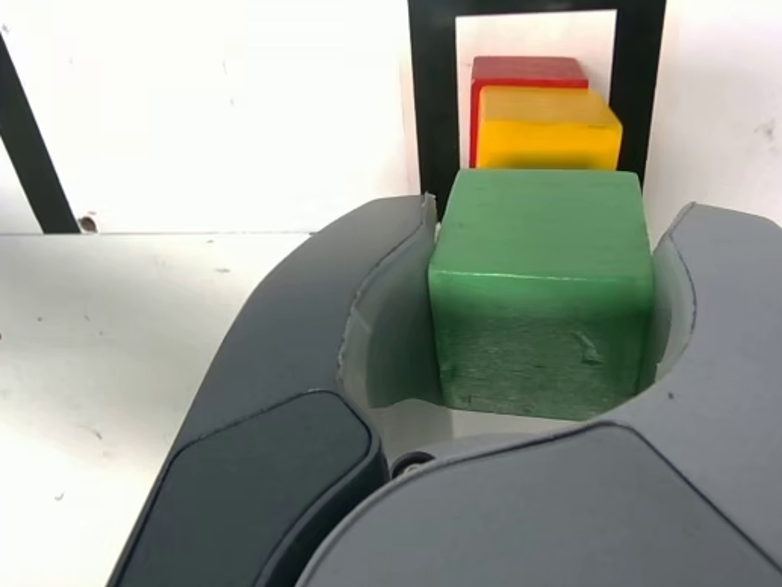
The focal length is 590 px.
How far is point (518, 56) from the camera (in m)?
0.234
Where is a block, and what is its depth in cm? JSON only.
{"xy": [539, 276], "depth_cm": 10.1}
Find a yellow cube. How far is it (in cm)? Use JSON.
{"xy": [528, 127], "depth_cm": 16.6}
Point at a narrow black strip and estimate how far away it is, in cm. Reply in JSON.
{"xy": [27, 147], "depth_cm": 26.7}
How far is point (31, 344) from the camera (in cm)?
32.6
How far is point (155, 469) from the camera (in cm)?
37.1
